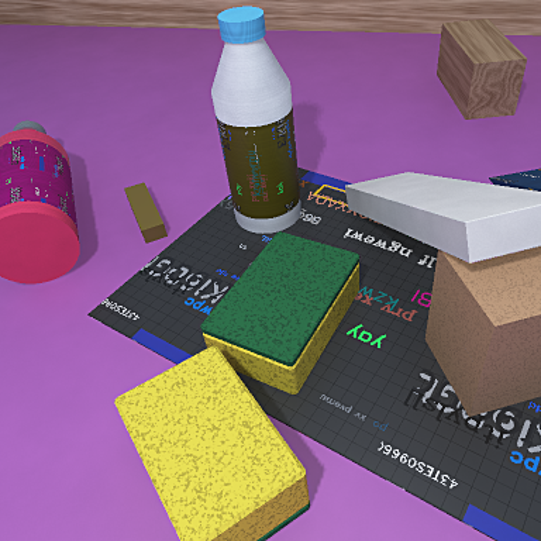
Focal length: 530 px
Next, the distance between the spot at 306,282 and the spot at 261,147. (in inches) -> 4.3
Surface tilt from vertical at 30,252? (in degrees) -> 0
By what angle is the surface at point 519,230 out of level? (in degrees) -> 62
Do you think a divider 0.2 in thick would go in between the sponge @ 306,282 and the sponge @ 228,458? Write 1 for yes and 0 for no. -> 1
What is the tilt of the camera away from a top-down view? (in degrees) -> 47
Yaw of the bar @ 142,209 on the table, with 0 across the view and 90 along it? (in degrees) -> 67
